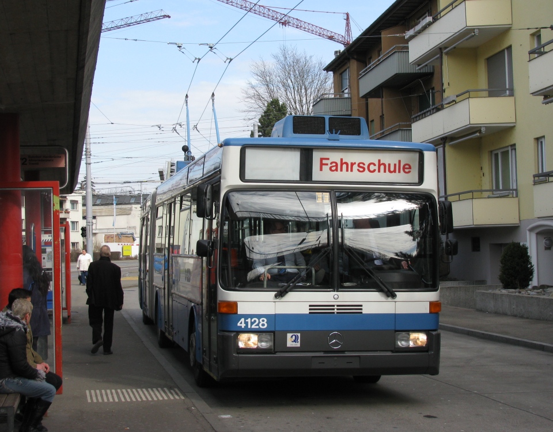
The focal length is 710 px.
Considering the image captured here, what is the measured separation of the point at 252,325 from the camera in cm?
713

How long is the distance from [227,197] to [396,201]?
182 centimetres

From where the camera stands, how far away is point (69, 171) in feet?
58.9

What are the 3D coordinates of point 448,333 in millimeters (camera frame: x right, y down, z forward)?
(3879, 2644, 15914)

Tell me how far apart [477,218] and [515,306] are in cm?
571

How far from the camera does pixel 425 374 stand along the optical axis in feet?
24.1

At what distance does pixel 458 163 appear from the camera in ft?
84.3

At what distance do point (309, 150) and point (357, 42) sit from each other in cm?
3003

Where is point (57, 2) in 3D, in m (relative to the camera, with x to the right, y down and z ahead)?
(-2.00, -1.95, 6.44)

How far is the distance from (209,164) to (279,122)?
109cm

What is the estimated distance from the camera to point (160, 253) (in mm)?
13234

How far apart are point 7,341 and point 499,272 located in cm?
2075

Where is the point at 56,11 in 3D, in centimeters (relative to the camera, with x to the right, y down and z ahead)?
(-208, -193, 666)

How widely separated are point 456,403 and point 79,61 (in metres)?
5.81

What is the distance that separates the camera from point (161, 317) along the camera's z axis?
13.0m

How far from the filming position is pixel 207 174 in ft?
28.0

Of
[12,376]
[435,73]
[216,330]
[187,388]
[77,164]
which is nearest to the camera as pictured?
[12,376]

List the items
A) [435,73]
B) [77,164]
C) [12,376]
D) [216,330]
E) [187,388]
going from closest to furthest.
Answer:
[12,376], [216,330], [187,388], [77,164], [435,73]

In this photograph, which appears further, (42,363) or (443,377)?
(443,377)

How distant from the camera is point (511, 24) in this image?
74.6 feet

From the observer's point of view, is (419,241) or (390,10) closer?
(419,241)

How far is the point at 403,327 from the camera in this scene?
291 inches

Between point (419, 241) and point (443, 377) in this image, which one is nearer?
point (419, 241)
